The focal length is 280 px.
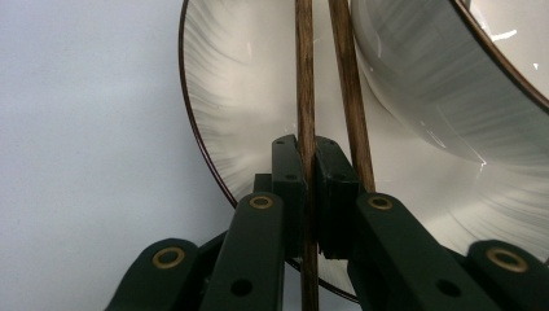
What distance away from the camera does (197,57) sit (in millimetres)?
99

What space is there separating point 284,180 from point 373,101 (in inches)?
3.24

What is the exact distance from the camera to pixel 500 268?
5.4 cm

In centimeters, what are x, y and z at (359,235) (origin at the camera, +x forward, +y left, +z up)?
(7.0, -2.1, -2.0)

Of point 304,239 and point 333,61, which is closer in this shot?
point 304,239

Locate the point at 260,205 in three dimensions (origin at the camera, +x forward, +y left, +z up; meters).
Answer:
(0.071, 0.003, -0.012)

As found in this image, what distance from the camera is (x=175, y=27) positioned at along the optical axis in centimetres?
12.7

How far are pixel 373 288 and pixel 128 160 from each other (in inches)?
3.83

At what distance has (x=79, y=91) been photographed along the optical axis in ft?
0.367

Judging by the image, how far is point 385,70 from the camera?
0.292 ft

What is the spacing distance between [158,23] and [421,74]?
4.36 inches

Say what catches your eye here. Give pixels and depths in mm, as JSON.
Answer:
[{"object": "plate", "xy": [227, 97], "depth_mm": 111}, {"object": "bowl", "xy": [442, 78], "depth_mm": 75}]

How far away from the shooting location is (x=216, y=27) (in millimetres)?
111

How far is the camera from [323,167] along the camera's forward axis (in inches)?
3.17

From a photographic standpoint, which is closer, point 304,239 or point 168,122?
point 304,239

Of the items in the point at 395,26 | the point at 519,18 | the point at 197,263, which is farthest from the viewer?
the point at 519,18

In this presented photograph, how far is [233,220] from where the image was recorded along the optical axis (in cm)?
6.4

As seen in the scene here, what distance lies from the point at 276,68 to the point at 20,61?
10.2cm
